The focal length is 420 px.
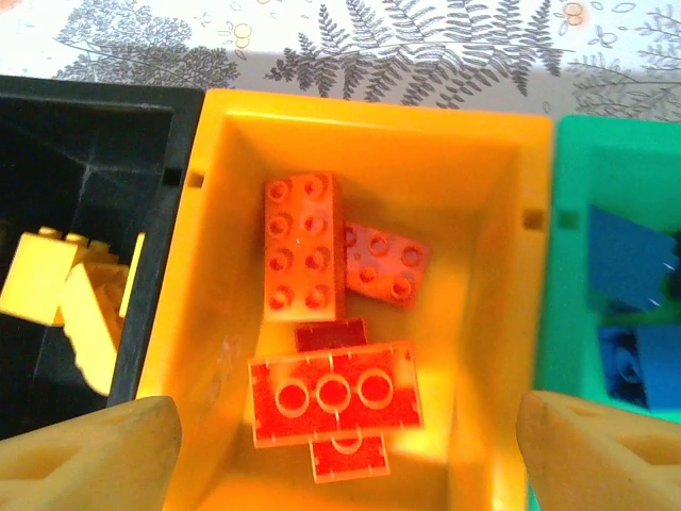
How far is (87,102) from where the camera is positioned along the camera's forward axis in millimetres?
156

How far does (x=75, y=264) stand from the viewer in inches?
7.72

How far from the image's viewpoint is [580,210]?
0.12m

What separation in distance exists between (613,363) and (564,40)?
0.16 metres

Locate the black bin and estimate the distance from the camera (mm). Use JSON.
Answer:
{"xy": [96, 137], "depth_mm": 191}

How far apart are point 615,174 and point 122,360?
7.00 inches

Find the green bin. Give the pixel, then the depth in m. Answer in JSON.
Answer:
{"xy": [564, 267], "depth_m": 0.122}

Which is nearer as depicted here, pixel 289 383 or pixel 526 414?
pixel 526 414

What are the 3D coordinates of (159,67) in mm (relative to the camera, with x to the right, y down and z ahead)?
(-111, -113, 248)

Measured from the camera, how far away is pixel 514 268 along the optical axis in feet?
0.41

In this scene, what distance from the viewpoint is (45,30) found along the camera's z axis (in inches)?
10.42

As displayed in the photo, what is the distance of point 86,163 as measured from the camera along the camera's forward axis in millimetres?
235

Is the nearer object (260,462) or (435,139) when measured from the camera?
(435,139)

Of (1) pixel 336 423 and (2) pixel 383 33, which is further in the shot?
(2) pixel 383 33

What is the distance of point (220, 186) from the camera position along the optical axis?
0.487ft

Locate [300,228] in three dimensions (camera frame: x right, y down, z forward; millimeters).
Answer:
(-18, -12, 179)

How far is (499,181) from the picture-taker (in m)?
0.15

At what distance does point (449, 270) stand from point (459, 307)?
18 mm

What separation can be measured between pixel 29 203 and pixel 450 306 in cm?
21.6

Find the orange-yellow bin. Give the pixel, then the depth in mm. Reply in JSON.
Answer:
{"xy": [479, 181], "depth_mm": 161}
